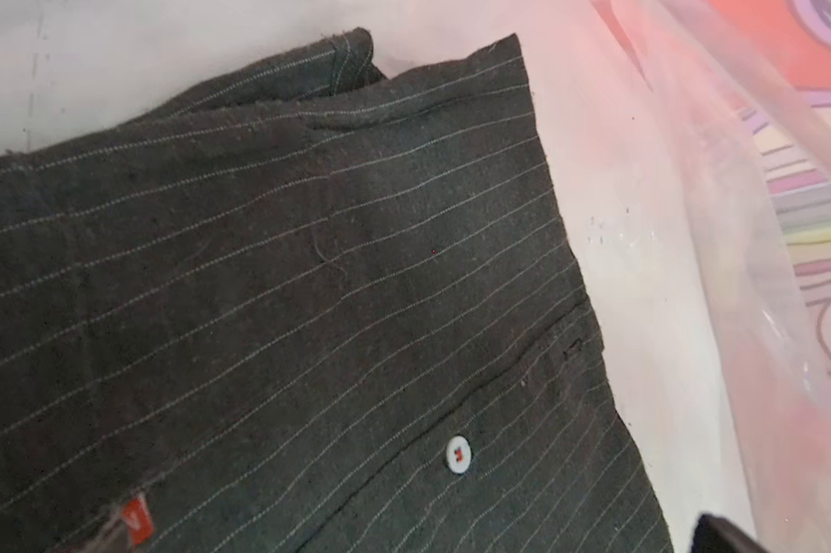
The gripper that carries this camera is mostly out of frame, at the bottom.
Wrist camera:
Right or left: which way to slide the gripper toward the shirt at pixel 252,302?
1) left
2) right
1
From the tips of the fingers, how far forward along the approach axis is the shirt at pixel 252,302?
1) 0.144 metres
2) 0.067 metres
2
